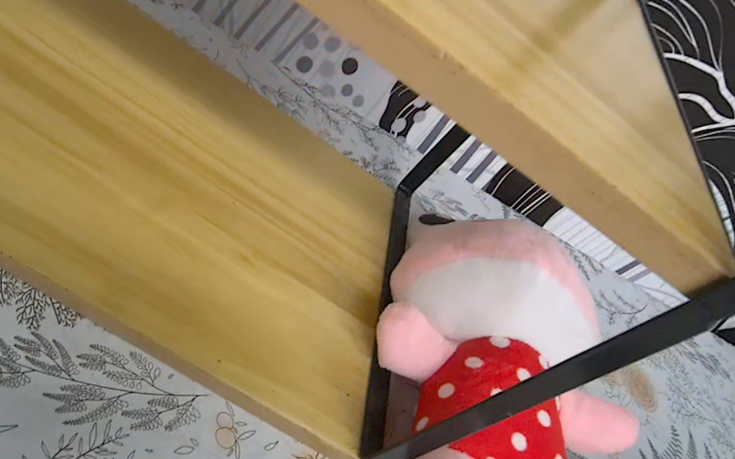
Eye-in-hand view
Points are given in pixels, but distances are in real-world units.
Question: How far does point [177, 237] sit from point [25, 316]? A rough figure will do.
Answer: The distance is about 8 cm.

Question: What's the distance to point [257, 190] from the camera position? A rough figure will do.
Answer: Estimated at 33 cm.

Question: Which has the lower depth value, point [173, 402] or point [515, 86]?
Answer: Closer: point [515, 86]

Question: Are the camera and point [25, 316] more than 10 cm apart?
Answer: yes

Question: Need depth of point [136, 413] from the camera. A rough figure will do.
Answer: About 22 cm.

